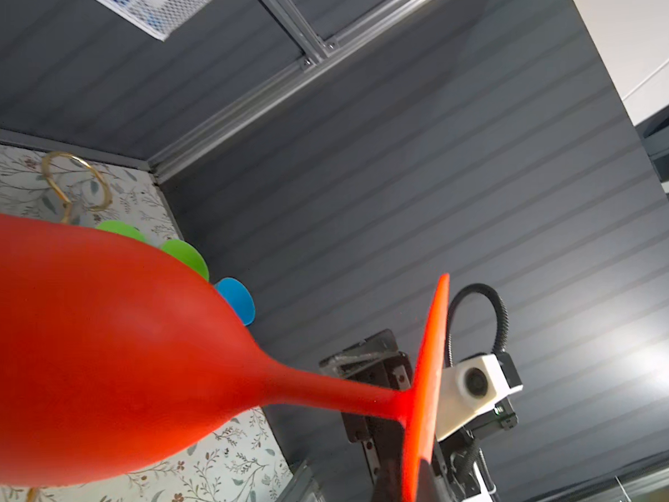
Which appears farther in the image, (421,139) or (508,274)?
(421,139)

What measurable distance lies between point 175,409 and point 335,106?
2.621ft

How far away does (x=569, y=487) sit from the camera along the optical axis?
0.691m

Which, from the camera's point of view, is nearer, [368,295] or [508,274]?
[508,274]

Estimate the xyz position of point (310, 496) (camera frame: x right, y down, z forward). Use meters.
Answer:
(-0.048, 0.523, 0.854)

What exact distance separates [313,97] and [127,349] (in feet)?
2.682

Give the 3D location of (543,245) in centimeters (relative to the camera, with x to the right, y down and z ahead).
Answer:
(42.5, -1.1, 69.3)

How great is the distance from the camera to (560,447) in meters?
0.694

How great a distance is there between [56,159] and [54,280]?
2.448ft

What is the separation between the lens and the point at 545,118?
26.94 inches

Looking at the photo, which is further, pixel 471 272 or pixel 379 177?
pixel 379 177

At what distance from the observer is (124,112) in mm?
784

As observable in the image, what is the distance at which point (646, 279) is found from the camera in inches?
24.67

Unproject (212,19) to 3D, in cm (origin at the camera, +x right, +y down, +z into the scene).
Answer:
(-18.5, -34.6, 65.6)

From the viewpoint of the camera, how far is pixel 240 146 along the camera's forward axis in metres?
0.919

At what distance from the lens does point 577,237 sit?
67.0 cm

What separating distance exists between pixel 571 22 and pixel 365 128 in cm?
44.5

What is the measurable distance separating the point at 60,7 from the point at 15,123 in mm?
244

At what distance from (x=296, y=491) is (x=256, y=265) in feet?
1.560

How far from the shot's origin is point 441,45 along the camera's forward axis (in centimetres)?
75.2

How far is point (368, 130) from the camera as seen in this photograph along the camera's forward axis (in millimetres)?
812
